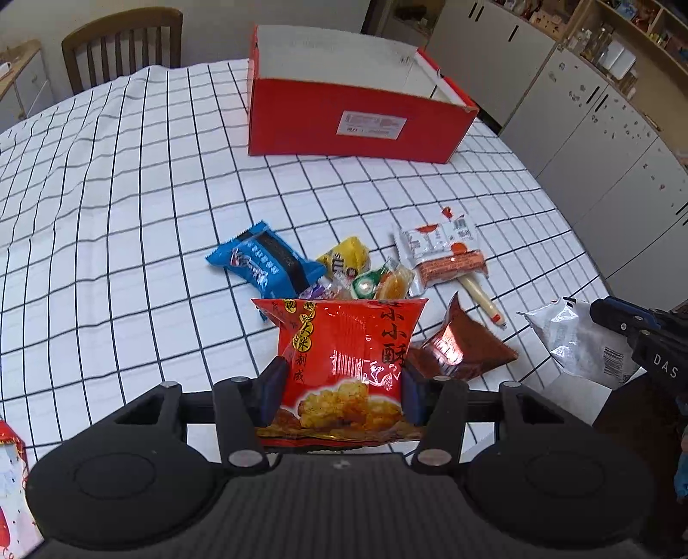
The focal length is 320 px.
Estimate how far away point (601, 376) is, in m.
0.17
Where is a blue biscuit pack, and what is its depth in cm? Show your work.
Location: (256, 255)
Endpoints: (252, 283), (283, 240)
Apparent size = √((283 - 252)² + (283 - 240)²) = 53 px
Actual size ≈ 4.3 cm
Depth = focal length × actual size / apparent size = 320 × 4.3 / 53 = 26.0 cm
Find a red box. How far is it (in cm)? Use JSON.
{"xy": [326, 92], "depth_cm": 28.3}
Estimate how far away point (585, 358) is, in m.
0.18
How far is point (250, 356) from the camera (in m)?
0.24
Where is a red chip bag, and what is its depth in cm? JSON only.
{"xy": [345, 350], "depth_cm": 13.5}
